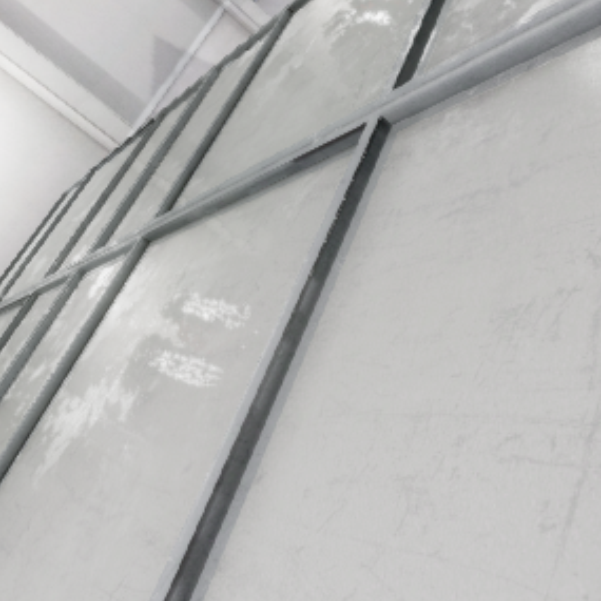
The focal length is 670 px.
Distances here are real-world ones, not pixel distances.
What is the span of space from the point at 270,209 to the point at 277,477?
3.85ft

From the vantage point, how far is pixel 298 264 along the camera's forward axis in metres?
2.02

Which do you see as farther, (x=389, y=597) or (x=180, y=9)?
(x=180, y=9)

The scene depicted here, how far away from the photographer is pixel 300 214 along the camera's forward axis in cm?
223

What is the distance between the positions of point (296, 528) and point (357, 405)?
0.25 meters

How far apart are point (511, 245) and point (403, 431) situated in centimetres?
41

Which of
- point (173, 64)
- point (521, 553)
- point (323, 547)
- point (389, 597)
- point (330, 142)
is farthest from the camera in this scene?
point (173, 64)

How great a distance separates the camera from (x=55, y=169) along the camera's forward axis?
10207 mm

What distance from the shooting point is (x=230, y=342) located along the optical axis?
2.08 meters

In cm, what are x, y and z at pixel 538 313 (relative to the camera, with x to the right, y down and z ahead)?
(40, 1, 119)

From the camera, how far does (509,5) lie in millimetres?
1910

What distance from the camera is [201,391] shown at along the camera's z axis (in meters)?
2.05

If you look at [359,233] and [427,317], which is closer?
[427,317]

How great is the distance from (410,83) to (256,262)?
0.78m

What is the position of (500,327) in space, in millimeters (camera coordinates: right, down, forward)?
(353, 34, 1241)

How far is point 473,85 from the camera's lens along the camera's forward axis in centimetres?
180

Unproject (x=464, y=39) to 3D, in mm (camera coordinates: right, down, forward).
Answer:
(521, -829, 2015)

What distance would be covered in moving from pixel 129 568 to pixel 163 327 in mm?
991

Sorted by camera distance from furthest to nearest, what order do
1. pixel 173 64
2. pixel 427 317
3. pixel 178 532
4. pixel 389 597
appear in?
pixel 173 64 > pixel 178 532 > pixel 427 317 > pixel 389 597

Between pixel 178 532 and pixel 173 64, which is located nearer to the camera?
pixel 178 532

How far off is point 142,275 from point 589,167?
2.42 m

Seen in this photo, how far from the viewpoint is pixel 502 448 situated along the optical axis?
111 cm

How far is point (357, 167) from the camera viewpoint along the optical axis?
196cm
